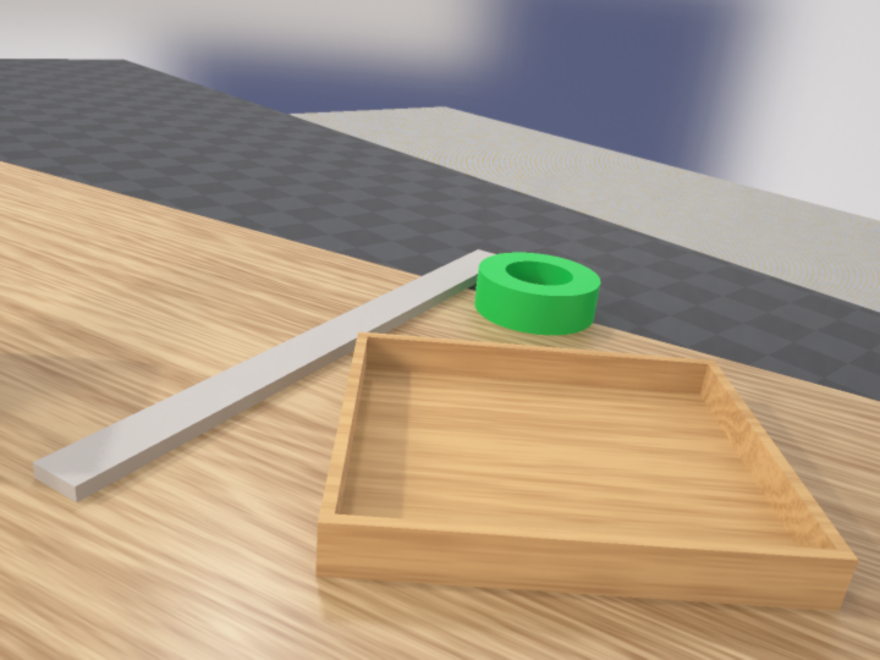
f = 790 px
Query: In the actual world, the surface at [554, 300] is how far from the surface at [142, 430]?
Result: 17.9 centimetres
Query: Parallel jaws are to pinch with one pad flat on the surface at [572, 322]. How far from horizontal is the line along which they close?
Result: 0 deg
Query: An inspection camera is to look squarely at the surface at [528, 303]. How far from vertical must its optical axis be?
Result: 90 deg
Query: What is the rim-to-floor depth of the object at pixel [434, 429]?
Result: 1.3 centimetres
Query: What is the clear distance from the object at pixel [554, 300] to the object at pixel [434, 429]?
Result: 4.9 centimetres
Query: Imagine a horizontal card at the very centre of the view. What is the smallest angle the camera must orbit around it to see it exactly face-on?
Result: 66 deg
